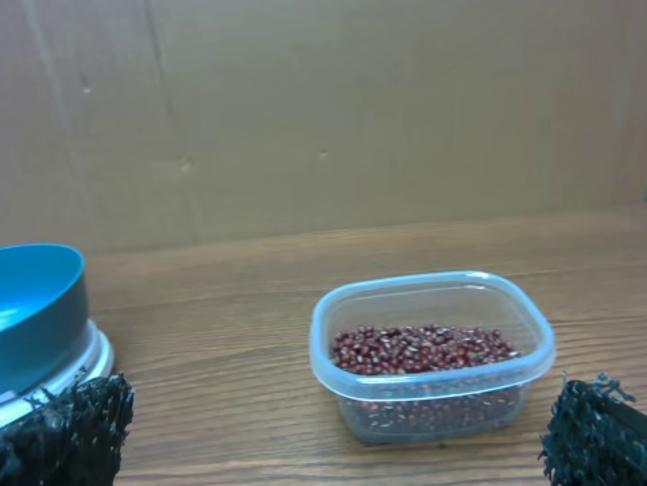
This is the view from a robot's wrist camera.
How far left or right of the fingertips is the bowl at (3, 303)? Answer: Maybe 313mm to the left.
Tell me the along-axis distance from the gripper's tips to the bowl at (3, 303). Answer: Something like 261mm.
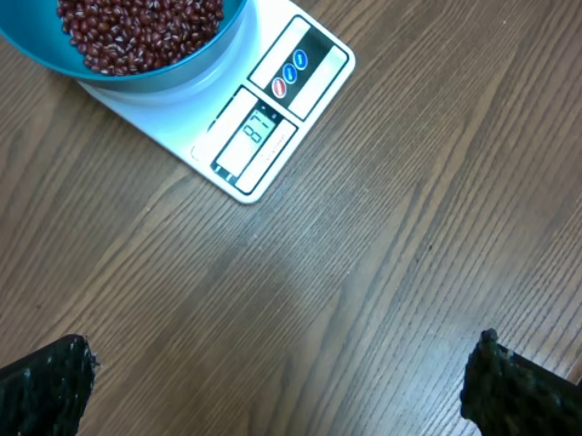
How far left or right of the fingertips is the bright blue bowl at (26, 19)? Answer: Maybe 160mm to the left.
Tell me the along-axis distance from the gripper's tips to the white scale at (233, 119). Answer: Something like 232mm.
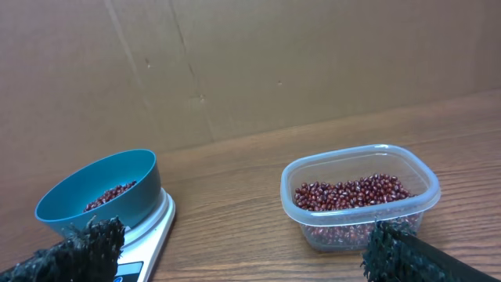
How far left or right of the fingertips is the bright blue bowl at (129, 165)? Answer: Maybe 211mm to the left.
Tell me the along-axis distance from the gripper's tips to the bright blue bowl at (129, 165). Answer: Something like 313mm.
